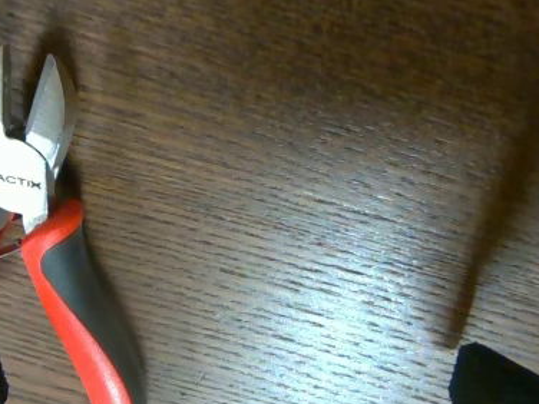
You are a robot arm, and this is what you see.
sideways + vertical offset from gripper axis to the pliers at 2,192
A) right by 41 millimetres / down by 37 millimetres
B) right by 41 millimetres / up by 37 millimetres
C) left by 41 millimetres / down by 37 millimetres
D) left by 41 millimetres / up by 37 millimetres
D
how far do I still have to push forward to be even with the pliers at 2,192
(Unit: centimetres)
0.5 centimetres
